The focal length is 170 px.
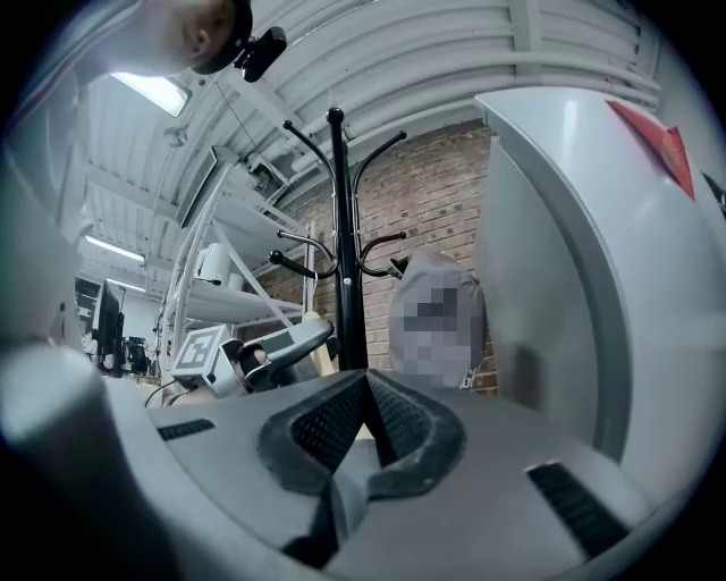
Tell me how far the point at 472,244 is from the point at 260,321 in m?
1.425

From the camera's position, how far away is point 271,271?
53.33 inches

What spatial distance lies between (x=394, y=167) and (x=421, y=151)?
22.0 centimetres

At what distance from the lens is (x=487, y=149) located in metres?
0.740

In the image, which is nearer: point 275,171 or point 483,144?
point 483,144

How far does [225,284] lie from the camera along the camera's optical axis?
0.731 metres

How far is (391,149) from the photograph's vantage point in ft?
3.568

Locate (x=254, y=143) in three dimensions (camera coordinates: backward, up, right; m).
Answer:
(-1.167, 1.338, -1.032)

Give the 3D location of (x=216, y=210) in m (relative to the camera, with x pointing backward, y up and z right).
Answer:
(-0.683, 0.392, -0.771)

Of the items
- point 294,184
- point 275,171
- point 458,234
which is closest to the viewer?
point 458,234

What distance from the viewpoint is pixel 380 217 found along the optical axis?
0.968 metres

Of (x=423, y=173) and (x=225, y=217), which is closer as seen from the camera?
(x=225, y=217)

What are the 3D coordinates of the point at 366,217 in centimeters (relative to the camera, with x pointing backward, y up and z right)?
(-101.5, 42.4, 1.4)

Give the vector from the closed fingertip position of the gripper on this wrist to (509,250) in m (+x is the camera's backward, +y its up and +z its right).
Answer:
(-0.152, 0.119, 0.275)

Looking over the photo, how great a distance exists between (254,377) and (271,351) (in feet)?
0.128

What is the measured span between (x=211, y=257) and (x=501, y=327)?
1190 millimetres

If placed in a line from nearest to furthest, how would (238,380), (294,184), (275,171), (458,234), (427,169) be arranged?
(238,380), (458,234), (427,169), (275,171), (294,184)

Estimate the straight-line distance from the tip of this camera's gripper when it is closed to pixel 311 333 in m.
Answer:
0.104

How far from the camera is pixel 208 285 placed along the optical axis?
514 mm

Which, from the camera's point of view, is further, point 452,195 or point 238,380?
point 452,195

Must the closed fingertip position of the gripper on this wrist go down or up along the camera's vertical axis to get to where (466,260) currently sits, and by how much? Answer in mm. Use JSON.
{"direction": "up", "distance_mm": 167}

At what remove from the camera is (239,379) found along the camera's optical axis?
0.155 metres

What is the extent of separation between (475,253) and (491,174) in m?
0.320

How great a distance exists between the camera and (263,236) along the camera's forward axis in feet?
3.182

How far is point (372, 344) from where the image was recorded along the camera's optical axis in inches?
31.72

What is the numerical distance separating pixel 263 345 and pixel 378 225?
91.4 cm

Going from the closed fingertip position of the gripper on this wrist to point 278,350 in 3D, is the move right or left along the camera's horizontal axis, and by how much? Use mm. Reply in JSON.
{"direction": "left", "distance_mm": 88}
